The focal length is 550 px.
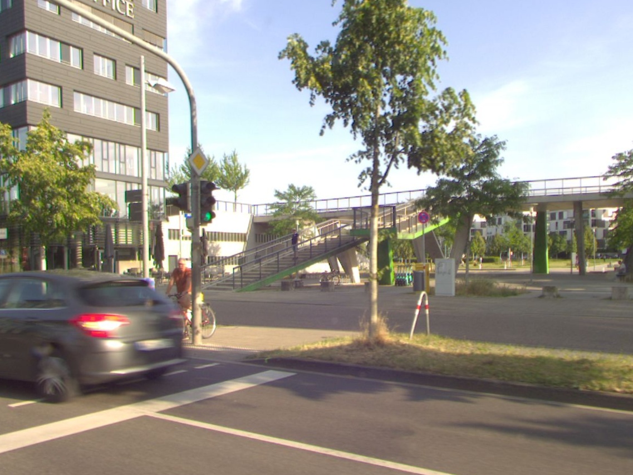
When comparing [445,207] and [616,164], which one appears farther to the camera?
[616,164]

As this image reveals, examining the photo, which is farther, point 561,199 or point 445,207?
point 561,199

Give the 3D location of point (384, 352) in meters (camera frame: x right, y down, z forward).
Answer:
(1.10, 1.78, 8.74)

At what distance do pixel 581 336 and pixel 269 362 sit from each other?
306 inches

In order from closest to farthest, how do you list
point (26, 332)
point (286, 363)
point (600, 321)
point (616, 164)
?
1. point (26, 332)
2. point (286, 363)
3. point (600, 321)
4. point (616, 164)

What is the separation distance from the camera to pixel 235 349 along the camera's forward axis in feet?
33.4

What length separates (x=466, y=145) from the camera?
9.30m

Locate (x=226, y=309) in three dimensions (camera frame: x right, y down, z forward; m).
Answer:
(-3.28, 2.51, 19.70)

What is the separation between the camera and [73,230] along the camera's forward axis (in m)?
14.1

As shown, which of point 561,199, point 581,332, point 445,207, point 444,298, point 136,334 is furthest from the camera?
point 561,199

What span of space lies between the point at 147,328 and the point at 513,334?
30.9 feet

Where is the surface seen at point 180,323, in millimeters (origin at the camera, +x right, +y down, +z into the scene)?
(-1599, 976, 6390)

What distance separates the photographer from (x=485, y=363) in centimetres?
756

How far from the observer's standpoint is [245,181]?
67.2 metres

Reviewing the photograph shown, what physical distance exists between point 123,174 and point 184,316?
4155 cm

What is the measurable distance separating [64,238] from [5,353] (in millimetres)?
7769

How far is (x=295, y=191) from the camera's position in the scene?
48.3 metres

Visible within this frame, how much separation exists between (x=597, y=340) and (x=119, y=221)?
39489mm

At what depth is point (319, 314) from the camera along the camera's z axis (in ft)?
57.0

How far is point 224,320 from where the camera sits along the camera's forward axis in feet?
54.2

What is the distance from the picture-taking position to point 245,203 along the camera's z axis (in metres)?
58.2

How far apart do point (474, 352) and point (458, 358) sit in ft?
2.26
